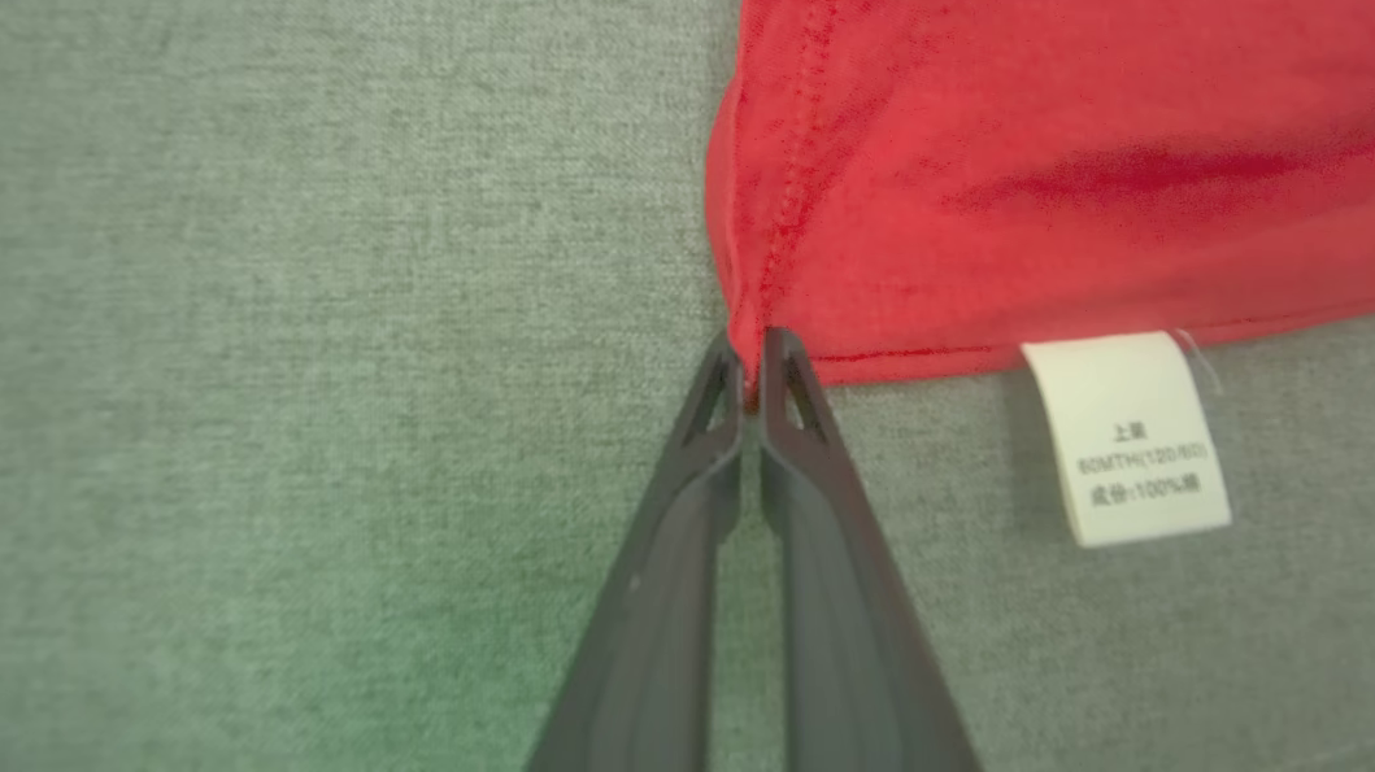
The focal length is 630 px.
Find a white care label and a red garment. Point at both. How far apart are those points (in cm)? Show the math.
White care label: pixel (1143, 488), depth ≈ 10.1 cm
Red garment: pixel (1138, 99), depth ≈ 11.8 cm
Difference across the image ≈ 7.1 cm
Depth difference = 11.8 - 10.1 = 1.7 cm
Total distance = √(difference across the image² + depth difference²) = √(7.1² + 1.7²) = 7.3 cm
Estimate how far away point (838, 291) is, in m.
0.11
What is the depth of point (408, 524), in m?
0.09
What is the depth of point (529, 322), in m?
0.10
